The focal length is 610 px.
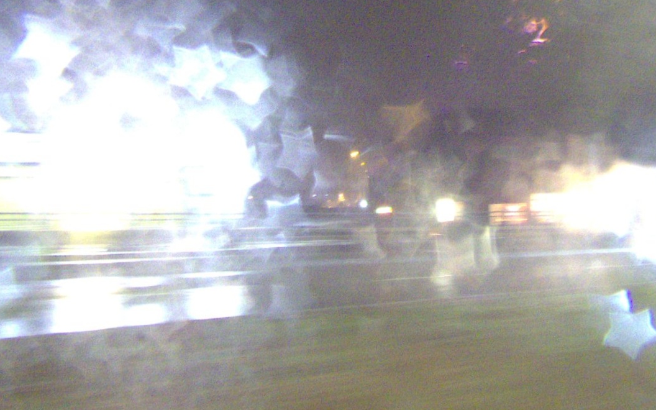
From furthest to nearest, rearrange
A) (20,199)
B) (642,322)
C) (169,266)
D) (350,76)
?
(20,199) > (350,76) > (169,266) > (642,322)

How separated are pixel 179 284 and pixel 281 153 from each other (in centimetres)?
634

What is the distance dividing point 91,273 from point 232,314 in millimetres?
6787

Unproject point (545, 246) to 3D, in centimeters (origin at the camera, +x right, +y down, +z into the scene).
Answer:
(701, 129, 1973)

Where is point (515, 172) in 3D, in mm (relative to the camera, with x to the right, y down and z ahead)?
(10600, -1767, 34551)

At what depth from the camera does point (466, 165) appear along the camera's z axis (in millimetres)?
33174

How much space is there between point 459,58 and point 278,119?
10508 mm

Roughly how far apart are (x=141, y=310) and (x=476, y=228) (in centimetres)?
1291

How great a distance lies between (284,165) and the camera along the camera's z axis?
16.7 metres

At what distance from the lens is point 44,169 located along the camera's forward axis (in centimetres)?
2684

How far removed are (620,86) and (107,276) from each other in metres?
10.1

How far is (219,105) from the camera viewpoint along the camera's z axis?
16.8 m

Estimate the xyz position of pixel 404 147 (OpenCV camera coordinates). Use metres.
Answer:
(4.74, -3.45, 38.07)

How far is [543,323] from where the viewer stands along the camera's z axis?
22.8 feet

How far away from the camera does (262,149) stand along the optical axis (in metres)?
17.4

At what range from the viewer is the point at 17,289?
34.3ft

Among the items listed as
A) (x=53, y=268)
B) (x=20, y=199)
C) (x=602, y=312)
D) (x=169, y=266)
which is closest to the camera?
(x=602, y=312)

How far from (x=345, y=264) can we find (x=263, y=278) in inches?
168

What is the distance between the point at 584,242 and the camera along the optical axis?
68.0 feet

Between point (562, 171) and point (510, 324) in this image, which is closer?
point (510, 324)

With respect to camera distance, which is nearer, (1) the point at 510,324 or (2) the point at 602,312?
(1) the point at 510,324

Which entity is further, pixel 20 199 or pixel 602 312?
pixel 20 199

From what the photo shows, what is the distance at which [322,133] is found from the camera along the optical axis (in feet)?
57.5
